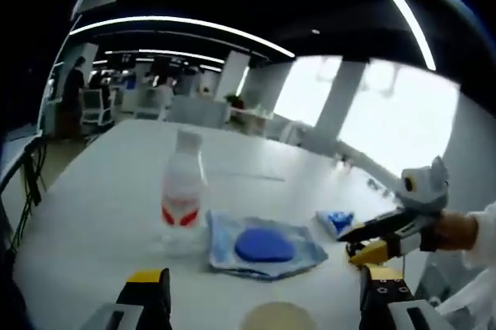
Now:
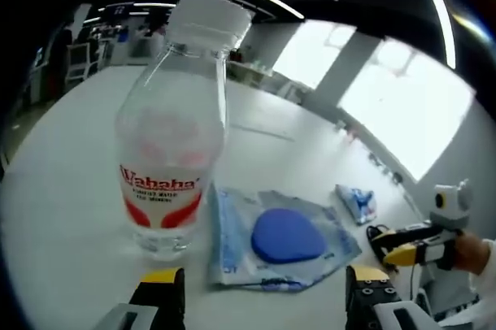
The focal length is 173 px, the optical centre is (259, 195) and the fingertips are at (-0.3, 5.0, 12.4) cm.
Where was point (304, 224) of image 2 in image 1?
[276, 238]
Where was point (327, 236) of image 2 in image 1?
[297, 246]
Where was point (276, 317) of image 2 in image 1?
[249, 294]
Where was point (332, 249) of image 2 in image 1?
[301, 255]
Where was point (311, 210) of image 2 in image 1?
[283, 229]
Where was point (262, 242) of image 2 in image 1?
[242, 248]
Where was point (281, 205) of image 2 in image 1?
[258, 226]
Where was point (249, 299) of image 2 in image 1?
[231, 281]
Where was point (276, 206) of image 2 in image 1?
[254, 226]
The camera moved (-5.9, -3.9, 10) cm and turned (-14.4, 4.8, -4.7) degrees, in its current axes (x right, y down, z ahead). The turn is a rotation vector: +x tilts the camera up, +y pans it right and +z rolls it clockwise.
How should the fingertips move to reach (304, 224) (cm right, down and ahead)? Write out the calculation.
In image 1: (276, 238)
Lens distortion: small
Corrected for the turn = (276, 238) rotated by (14.4, -4.8, 4.7) degrees = (259, 194)
Disparity in x = 259 − 304 = -45 px
Pixels from centre = 259 − 259 = 0 px
Depth = (focal length × move right − pixels from centre × move ahead) / disparity = (173 × (-5.9) − 0 × 10) / (-45) = (-1020.7 − 0) / (-45) = -1020.7 / (-45) = 22.7 cm
Right of the camera ≈ 6.1 cm
Down from the camera ≈ 3.9 cm
From the fingertips = (right, down, depth) − fingertips = (6.1, 3.9, 22.7) − (-0.3, 5.0, 12.4) = (6.4, -1.1, 10.3) cm
Would the fingertips close on that exact spot? no
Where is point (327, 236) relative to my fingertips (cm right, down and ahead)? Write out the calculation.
In image 1: (297, 246)
Lens distortion: small
Corrected for the turn = (297, 246) rotated by (14.4, -4.8, 4.7) degrees = (278, 203)
Disparity in x = 278 − 327 = -49 px
Pixels from centre = 278 − 259 = 19 px
Depth = (focal length × move right − pixels from centre × move ahead) / disparity = (173 × (-5.9) − 19 × 10) / (-49) = (-1020.7 − 190) / (-49) = -1210.7 / (-49) = 24.7 cm
Right of the camera ≈ 10.4 cm
Down from the camera ≈ 6.2 cm
From the fingertips = (right, down, depth) − fingertips = (10.4, 6.2, 24.7) − (-0.3, 5.0, 12.4) = (10.7, 1.2, 12.3) cm
Would the fingertips close on that exact spot? no
